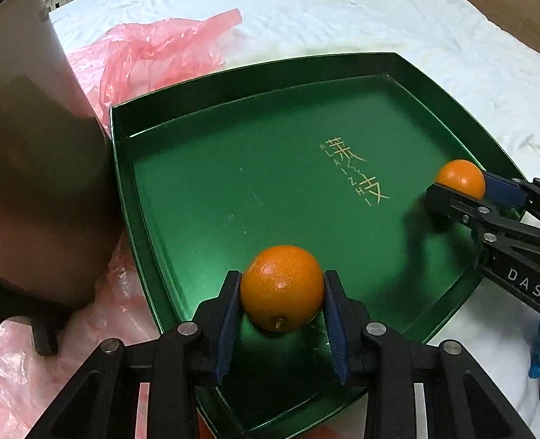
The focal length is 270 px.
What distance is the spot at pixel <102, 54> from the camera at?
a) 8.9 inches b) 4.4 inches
a
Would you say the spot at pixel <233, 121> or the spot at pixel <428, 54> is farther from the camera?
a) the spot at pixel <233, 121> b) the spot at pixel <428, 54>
b
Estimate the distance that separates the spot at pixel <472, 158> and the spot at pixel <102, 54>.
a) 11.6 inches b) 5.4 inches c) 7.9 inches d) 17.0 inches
d
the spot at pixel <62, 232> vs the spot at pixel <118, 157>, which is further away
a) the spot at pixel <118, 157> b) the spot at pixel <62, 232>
a
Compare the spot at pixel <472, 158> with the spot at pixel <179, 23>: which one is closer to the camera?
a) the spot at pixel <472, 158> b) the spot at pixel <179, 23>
a
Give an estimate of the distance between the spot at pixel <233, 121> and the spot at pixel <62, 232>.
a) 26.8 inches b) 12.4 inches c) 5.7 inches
c
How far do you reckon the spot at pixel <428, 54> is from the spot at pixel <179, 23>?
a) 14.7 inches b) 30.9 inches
a
